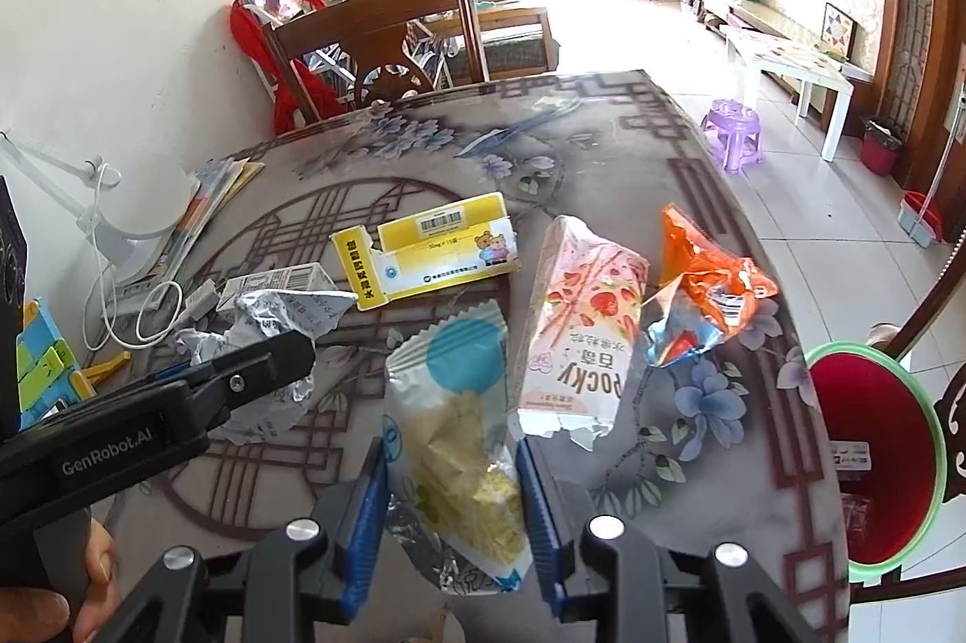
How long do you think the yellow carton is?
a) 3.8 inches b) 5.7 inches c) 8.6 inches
b)
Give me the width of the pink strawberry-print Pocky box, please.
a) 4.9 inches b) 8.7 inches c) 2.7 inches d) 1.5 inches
c)
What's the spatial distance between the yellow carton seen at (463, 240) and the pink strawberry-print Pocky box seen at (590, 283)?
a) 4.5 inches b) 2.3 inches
a)
